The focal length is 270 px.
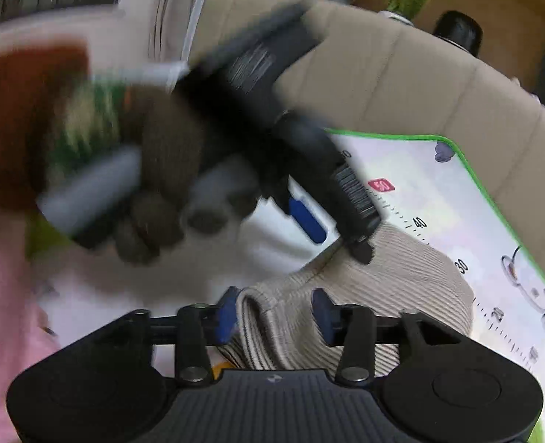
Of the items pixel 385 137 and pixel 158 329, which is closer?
pixel 158 329

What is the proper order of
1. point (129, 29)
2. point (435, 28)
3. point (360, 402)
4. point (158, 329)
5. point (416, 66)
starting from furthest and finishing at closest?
point (129, 29) → point (435, 28) → point (416, 66) → point (158, 329) → point (360, 402)

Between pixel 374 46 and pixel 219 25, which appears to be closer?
pixel 374 46

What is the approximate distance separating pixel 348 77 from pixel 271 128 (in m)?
0.583

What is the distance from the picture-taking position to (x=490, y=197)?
0.454 m

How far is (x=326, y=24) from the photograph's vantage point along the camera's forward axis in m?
0.558

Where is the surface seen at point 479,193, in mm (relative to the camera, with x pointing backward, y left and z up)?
(-460, -438, 64)

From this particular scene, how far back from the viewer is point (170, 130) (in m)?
0.109

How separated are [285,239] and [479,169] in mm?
480

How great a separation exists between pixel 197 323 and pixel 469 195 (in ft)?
1.920

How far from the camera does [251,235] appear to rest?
0.949 feet

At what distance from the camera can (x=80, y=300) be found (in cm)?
17.4

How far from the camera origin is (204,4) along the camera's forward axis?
0.764 meters

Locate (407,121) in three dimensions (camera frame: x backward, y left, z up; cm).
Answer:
(-53.1, -29.9, 22.4)

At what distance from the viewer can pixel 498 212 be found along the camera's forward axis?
1.446 ft

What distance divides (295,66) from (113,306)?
69.7 cm

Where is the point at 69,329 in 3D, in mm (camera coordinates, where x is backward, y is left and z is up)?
(-152, 152, -80)

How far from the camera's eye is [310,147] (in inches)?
4.44

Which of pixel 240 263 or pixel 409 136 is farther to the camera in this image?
pixel 409 136

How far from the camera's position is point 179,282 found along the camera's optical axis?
0.224m

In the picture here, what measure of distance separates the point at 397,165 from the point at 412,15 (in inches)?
26.74

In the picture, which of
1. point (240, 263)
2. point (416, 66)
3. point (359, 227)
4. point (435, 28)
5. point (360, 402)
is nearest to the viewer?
point (360, 402)

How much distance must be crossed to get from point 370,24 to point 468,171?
406 millimetres
